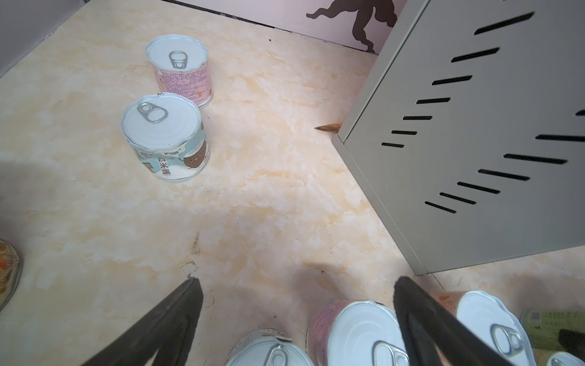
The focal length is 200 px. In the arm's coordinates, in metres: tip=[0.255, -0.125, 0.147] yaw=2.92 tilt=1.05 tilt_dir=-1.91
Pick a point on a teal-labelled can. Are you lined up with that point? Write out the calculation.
Teal-labelled can: at (163, 131)
Going straight down, the gripper lands at: (267, 305)
Error right in the picture ~ -0.122 m
Error up in the picture ~ 0.142 m
Picture right, in the arm's axes = (cos(yaw), sin(yaw)) = (cos(2.92), sin(2.92)) = (-0.976, 0.220)
Picture up, in the arm's axes = (-sin(yaw), cos(yaw)) = (-0.220, -0.976)
Move = error right * picture right + error up * picture up = -0.122 * (-0.976, 0.220) + 0.142 * (-0.220, -0.976) = (0.088, -0.165) m
Target = tip + move = (0.255, -0.125) + (0.088, -0.165) = (0.343, -0.290) m
Length of the move = sqrt(0.088**2 + (-0.165)**2) = 0.187 m
Lined up (within 0.02 m)? 0.187 >= 0.02, so no
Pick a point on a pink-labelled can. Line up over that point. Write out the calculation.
Pink-labelled can: at (177, 55)
Going straight down, the gripper lands at: (267, 305)
Error right in the picture ~ -0.141 m
Error up in the picture ~ 0.261 m
Picture right, in the arm's axes = (cos(yaw), sin(yaw)) = (cos(2.92), sin(2.92)) = (-0.976, 0.220)
Picture up, in the arm's axes = (-sin(yaw), cos(yaw)) = (-0.220, -0.976)
Move = error right * picture right + error up * picture up = -0.141 * (-0.976, 0.220) + 0.261 * (-0.220, -0.976) = (0.080, -0.286) m
Target = tip + move = (0.255, -0.125) + (0.080, -0.286) = (0.335, -0.411) m
Length of the move = sqrt(0.080**2 + (-0.286)**2) = 0.297 m
Already lined up (within 0.02 m)? 0.297 >= 0.02, so no
